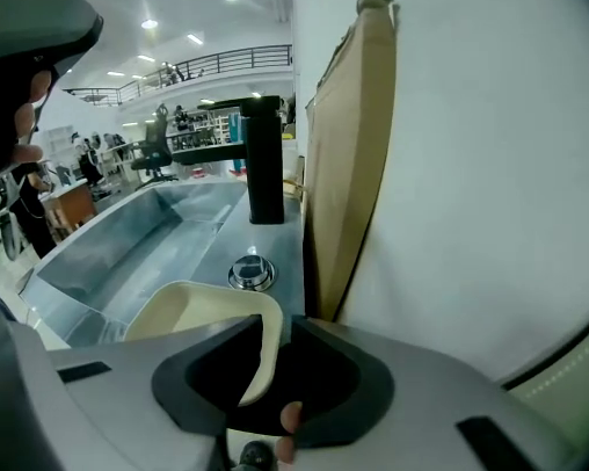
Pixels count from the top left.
1. distance from the black faucet seen at column 263, row 159 to pixel column 388, row 191?
0.174 metres
2. I'd like to know the distance between the chrome drain knob seen at column 249, row 270 and pixel column 394, row 265.
0.134 metres
